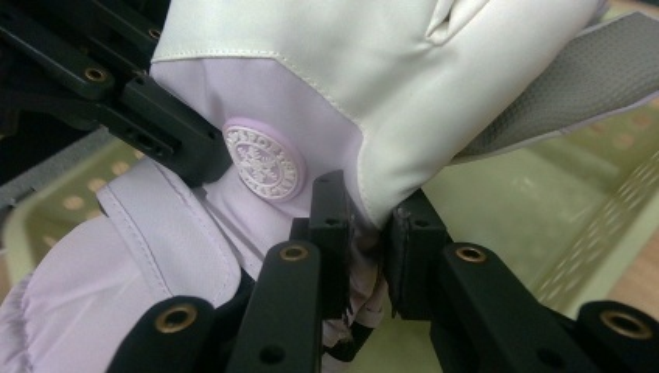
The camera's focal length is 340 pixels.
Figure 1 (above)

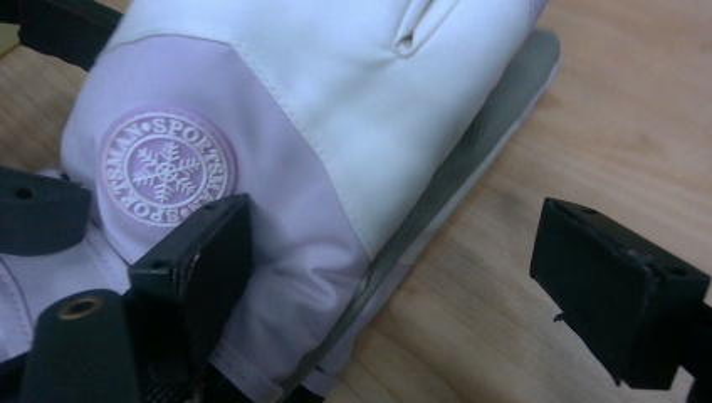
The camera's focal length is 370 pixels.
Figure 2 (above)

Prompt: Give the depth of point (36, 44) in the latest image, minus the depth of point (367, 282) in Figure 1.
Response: 33 millimetres

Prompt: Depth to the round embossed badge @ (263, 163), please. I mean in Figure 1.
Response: 96 millimetres

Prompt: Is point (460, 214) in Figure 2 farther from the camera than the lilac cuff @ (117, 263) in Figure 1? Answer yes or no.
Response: yes

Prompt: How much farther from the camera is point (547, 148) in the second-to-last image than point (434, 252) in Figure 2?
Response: 103 millimetres

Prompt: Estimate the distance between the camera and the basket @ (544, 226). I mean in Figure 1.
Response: 200 millimetres

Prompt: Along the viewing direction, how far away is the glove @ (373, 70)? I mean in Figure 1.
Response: 77 millimetres

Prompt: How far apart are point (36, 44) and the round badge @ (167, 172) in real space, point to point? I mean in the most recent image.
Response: 89 millimetres

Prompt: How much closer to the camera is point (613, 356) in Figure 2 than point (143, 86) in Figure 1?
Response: 33 millimetres

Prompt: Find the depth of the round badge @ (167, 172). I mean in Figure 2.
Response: 93 millimetres

